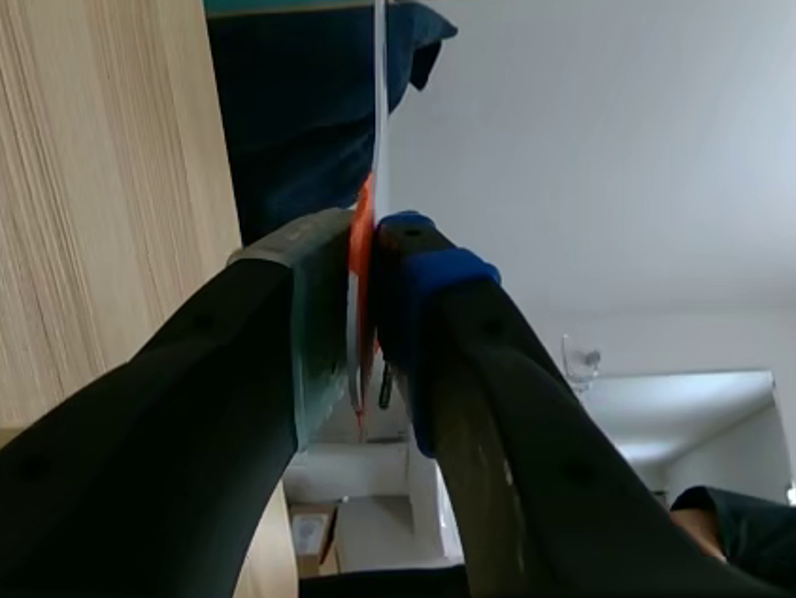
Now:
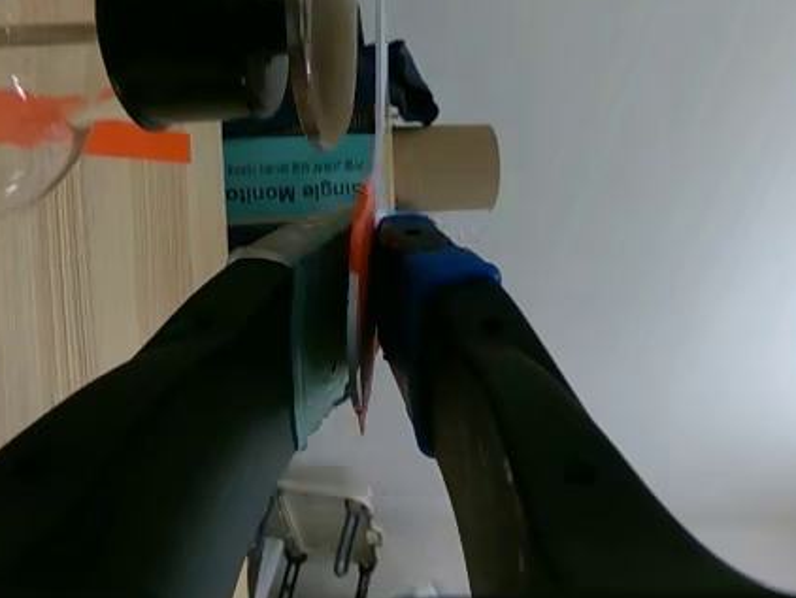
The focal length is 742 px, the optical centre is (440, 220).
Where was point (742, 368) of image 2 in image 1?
[762, 161]
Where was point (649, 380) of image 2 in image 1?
[667, 175]
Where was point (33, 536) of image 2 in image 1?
on the gripper
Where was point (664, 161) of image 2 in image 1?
out of view
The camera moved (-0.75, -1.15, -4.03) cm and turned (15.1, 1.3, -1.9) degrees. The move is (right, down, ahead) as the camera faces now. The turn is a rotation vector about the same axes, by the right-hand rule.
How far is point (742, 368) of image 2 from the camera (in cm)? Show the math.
Same point in image 1: (762, 161)
Lens distortion: small
Without the rotation = (762, 161) rotated by (-15.1, -1.3, 1.9) degrees = (746, 368)
Disparity in x = 746 − 742 = 4 px, too small to triangulate
Estimated depth ≈ 178.9 cm
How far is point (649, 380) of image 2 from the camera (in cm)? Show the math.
Same point in image 1: (667, 175)
Lens distortion: small
Without the rotation = (667, 175) rotated by (-15.1, -1.3, 1.9) degrees = (651, 380)
Disparity in x = 651 − 649 = 2 px, too small to triangulate
Estimated depth ≈ 183.5 cm
